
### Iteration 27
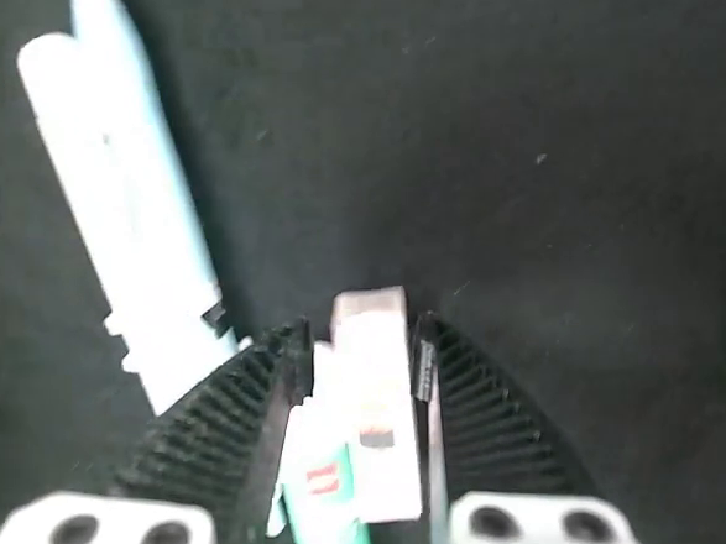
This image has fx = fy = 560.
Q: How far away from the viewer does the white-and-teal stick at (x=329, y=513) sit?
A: About 6 inches.
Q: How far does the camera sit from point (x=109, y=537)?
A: About 3 inches.
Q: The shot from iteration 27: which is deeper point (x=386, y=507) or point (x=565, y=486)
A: Point (x=386, y=507).

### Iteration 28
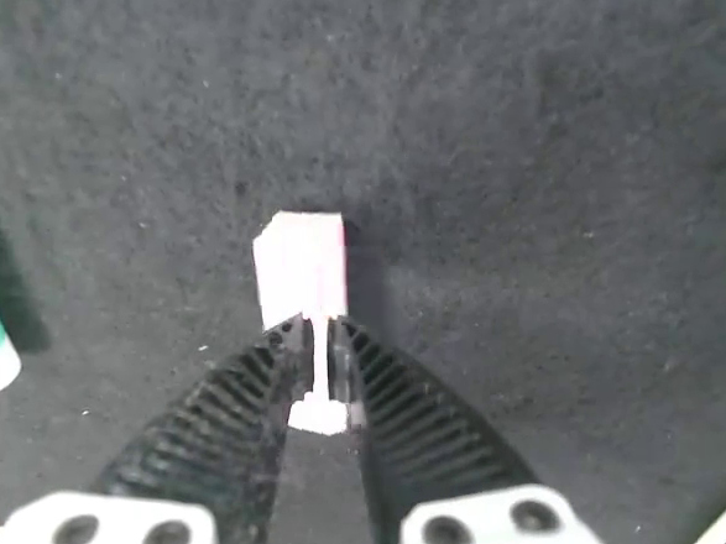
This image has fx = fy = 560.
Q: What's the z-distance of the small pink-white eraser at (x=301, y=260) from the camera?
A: About 5 inches.
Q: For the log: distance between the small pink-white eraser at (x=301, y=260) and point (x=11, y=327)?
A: About 4 inches.
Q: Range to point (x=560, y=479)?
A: About 7 inches.
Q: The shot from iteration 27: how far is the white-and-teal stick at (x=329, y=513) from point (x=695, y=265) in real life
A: About 4 inches.
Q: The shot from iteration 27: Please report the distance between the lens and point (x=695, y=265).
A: About 6 inches.
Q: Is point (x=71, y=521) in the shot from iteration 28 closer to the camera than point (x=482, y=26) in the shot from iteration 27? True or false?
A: True.
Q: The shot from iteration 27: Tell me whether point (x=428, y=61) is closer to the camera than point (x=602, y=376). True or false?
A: True.
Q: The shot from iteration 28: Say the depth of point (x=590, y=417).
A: About 6 inches.
